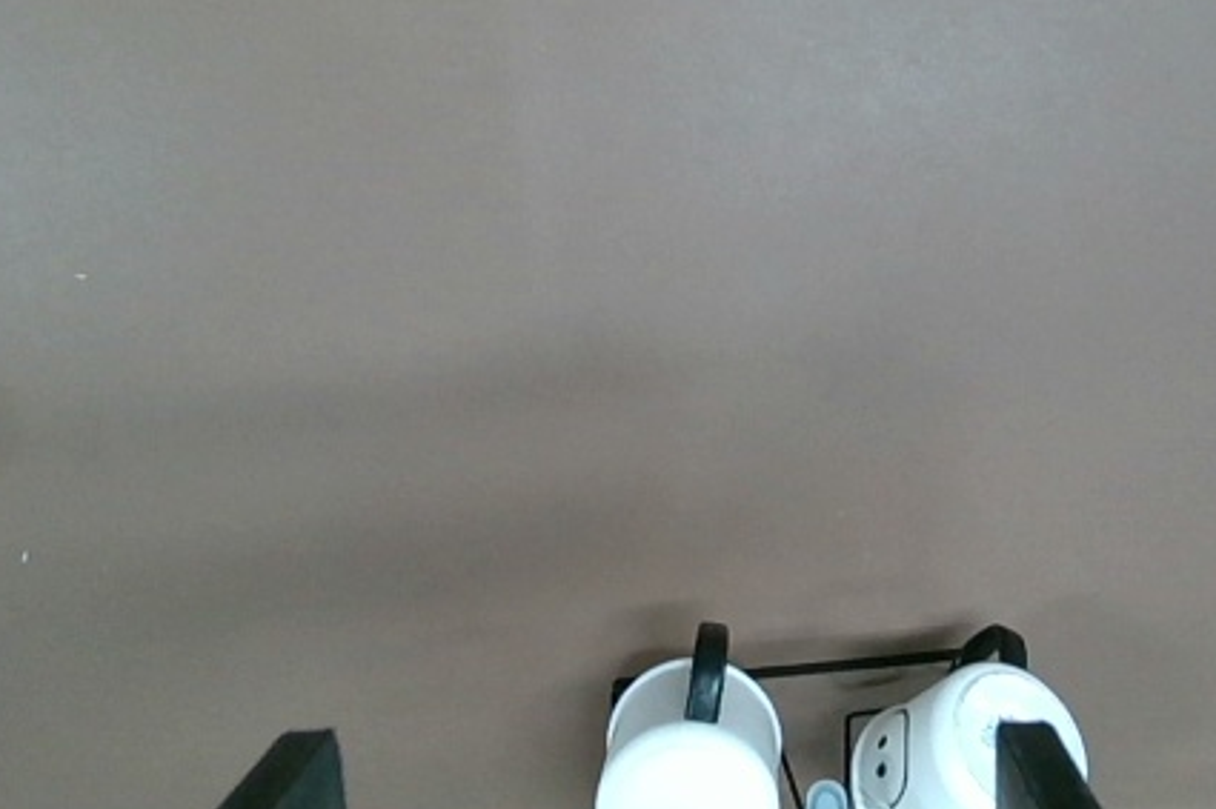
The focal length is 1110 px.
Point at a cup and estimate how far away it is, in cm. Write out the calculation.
Location: (690, 807)
Edges: (608, 761), (776, 761)
Apparent size = 776 - 608 = 168 px
Actual size ≈ 8.4 cm
Distance = focal length * actual size / apparent size = 1110 * 8.4 / 168 = 55.5 cm
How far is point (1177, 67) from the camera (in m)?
0.618
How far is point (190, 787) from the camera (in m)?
0.671
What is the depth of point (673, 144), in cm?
61.9
